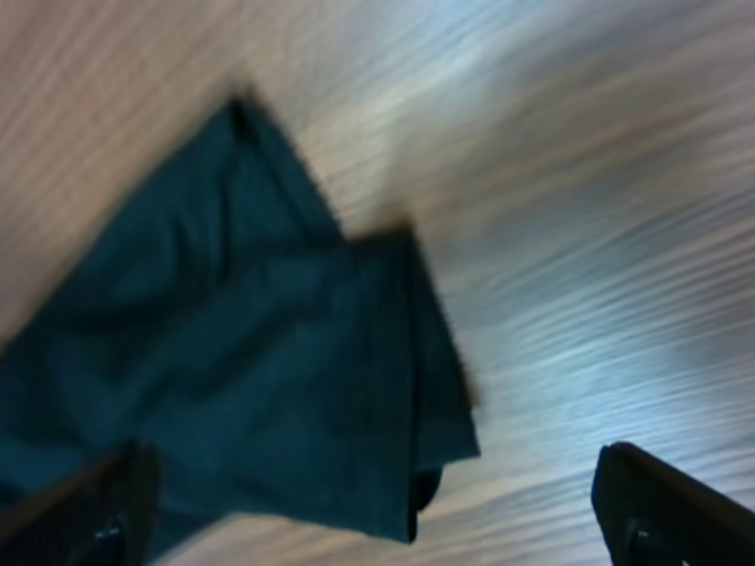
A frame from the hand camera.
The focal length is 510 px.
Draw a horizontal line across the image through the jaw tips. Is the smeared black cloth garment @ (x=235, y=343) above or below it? Above.
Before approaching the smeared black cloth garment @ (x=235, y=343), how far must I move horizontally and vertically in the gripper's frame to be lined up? 2.6 in to the left, 2.1 in down.
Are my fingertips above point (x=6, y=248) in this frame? No.
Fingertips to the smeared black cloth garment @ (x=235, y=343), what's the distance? 6.1 in.
